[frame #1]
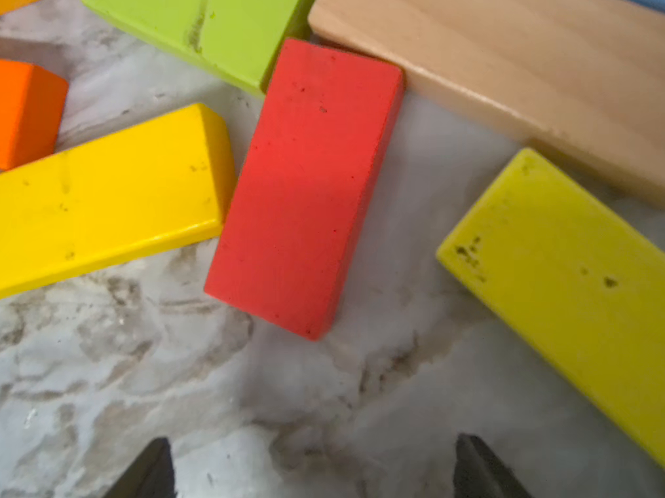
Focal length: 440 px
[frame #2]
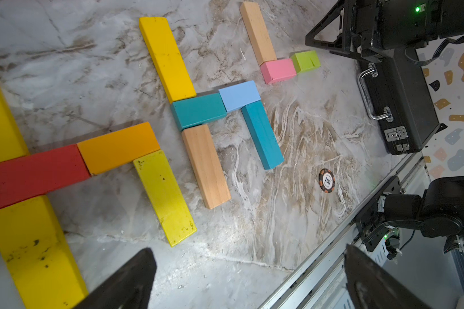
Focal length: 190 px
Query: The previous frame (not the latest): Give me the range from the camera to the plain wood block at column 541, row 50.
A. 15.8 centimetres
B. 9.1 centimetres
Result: B
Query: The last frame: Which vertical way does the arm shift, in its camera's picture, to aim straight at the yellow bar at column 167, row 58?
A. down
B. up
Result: B
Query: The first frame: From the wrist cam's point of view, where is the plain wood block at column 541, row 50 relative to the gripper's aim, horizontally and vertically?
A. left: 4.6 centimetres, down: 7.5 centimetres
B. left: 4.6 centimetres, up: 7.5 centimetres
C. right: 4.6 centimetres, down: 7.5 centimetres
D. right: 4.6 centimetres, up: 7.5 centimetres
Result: D
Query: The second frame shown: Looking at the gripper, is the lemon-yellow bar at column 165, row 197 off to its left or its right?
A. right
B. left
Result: B
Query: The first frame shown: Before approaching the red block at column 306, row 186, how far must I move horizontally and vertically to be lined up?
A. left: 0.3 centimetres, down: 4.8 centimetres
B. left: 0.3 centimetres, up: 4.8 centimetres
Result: B
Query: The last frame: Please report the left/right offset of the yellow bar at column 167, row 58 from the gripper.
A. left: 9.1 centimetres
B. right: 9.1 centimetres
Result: A
